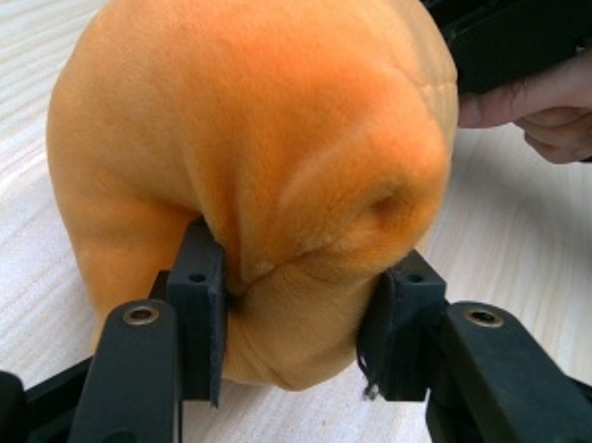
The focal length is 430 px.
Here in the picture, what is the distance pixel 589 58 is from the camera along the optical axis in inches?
6.88

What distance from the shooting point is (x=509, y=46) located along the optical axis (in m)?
0.168

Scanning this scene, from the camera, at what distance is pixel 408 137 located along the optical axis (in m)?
0.066

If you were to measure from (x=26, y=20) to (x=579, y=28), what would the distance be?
252 mm

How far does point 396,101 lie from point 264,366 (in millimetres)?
61

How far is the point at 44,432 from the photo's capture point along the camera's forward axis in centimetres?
5.8

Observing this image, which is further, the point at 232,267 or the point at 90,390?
the point at 232,267

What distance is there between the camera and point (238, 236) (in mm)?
83

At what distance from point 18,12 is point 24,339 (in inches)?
7.33

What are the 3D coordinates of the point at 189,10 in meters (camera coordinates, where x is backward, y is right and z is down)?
(-0.069, -0.018, -0.035)

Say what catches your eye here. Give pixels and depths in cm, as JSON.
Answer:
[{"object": "orange plush", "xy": [256, 159], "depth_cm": 7.2}]

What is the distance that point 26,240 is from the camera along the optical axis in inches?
5.87

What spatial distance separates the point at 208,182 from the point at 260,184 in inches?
0.42

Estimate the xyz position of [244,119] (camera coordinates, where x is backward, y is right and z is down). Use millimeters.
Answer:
(-70, -9, -17)

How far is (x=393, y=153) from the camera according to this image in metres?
0.065

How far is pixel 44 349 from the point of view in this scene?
131 mm

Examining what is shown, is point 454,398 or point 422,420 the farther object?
point 422,420
